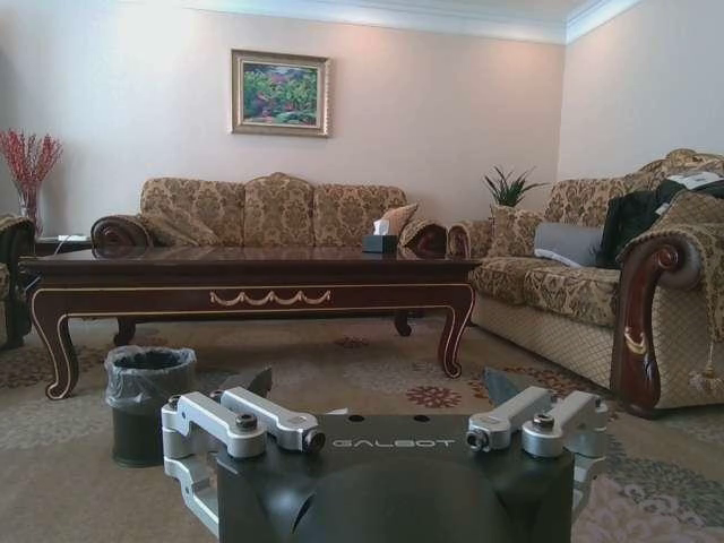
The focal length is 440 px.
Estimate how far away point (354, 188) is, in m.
3.534
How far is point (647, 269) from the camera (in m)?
1.449
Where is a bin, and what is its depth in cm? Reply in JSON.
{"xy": [147, 402], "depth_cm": 114.4}
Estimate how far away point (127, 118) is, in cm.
340.2
